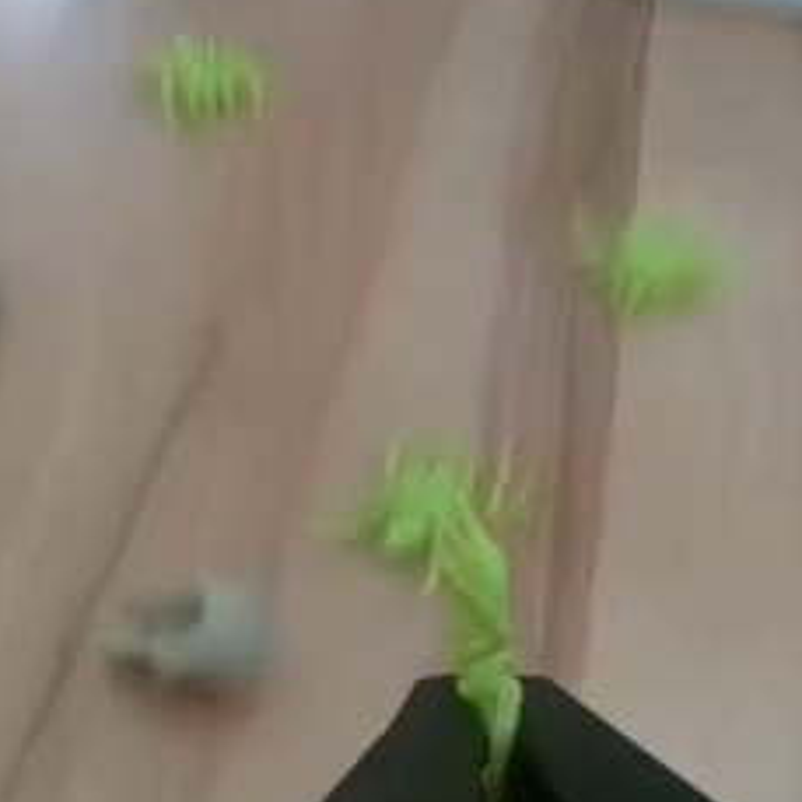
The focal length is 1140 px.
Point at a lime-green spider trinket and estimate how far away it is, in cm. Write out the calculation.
Position in the image: (204, 71)
Opposite edges: (159, 90), (259, 70)
Size in the image = sqrt((259 - 159)^2 + (90 - 70)^2) = 102 px
Physical size: about 2.3 cm
Distance = focal length * physical size / size in the image = 1140 * 2.3 / 102 = 25.7 cm
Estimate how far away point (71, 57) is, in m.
0.258
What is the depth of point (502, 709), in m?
0.097
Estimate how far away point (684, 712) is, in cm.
15.9
